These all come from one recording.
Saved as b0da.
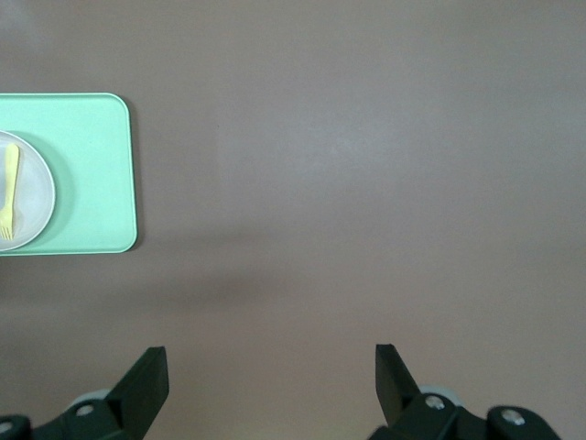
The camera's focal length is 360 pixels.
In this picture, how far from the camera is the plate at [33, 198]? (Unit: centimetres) 59.3
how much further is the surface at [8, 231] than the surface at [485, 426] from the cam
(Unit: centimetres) 48.7
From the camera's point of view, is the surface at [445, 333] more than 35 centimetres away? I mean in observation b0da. Yes.
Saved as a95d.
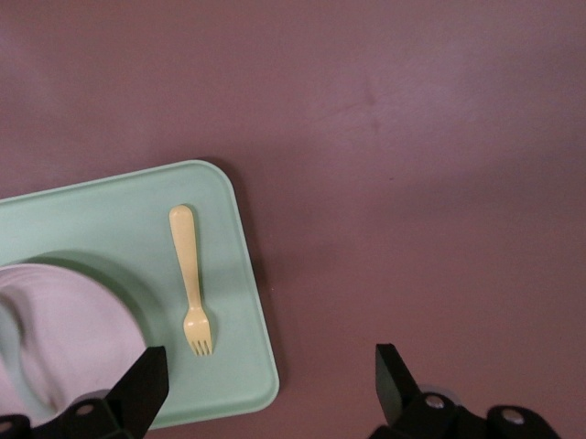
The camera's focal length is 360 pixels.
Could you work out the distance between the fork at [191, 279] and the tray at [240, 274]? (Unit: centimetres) 4.8
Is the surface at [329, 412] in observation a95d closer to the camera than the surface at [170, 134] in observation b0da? Yes.
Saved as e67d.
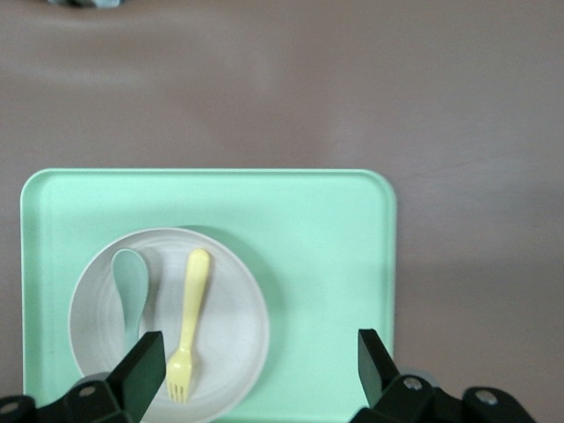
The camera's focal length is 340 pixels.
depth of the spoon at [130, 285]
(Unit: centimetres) 34.0
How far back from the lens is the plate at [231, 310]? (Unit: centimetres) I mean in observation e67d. 34.9
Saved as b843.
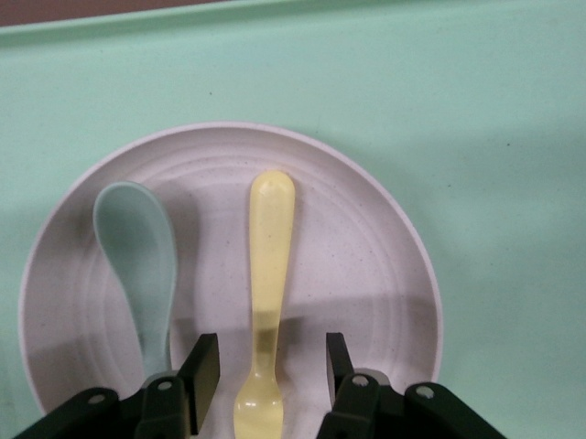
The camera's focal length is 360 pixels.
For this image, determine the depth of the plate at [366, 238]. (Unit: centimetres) 18.2
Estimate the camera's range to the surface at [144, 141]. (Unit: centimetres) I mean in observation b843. 15.5
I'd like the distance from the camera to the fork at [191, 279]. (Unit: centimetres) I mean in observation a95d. 34.4
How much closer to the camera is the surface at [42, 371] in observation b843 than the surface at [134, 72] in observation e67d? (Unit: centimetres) 17.6
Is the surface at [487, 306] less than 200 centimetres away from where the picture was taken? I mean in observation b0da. Yes.
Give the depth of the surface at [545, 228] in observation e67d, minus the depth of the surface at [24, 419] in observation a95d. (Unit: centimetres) 23.5
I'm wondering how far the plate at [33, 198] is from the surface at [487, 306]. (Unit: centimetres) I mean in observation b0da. 82.6
